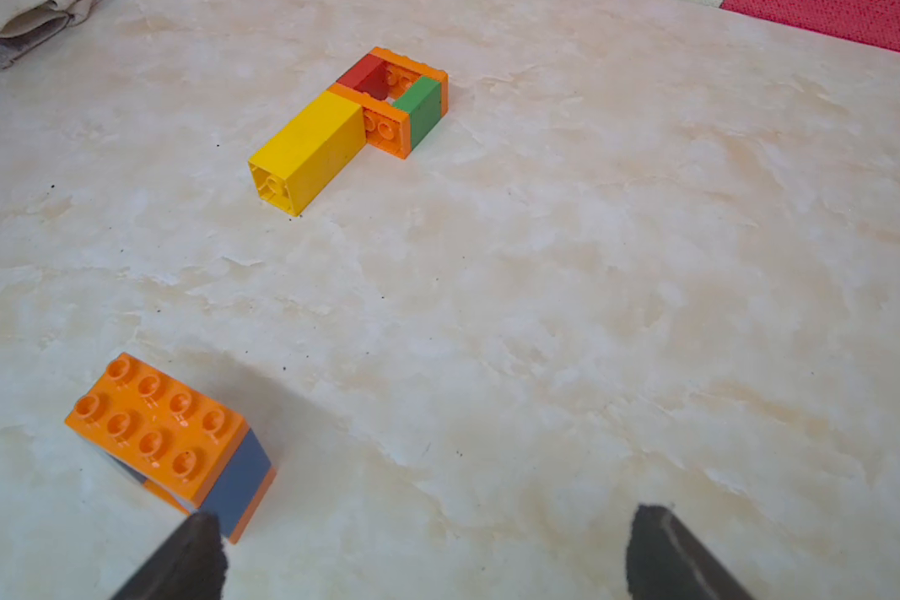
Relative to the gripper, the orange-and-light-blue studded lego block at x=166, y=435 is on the left.
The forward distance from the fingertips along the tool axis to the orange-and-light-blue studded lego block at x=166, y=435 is four inches.
